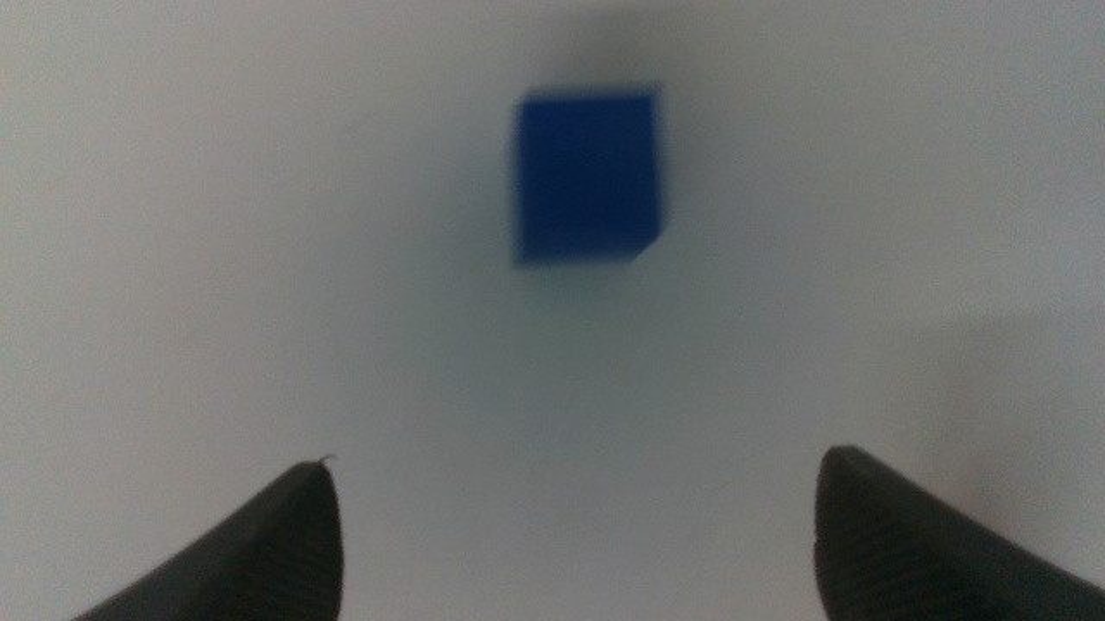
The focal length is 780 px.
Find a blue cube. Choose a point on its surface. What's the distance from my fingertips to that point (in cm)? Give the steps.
Where the fingertips would meet: pixel (577, 514), depth ≈ 11.9 cm
Blue cube: pixel (589, 169), depth ≈ 26.7 cm
Forward = object depth - fingertip depth = 26.7 - 11.9 = 14.8 cm
Right of the fingertips ≈ 0.9 cm
Down from the fingertips ≈ -7.9 cm
Distance = √(forward² + right² + down²) = √(14.8² + 0.9² + (-7.9)²) = 16.8 cm
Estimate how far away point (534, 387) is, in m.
0.31
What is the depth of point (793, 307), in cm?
32.2
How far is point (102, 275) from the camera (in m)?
0.30
